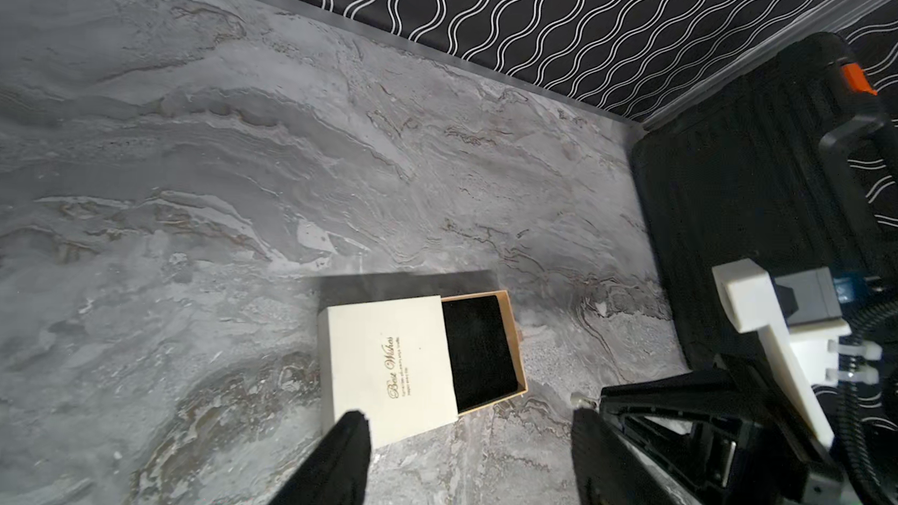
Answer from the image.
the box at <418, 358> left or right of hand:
left
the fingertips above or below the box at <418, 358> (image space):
below
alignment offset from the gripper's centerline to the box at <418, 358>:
left: 42 millimeters, then down: 120 millimeters
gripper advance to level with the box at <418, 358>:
142 millimeters
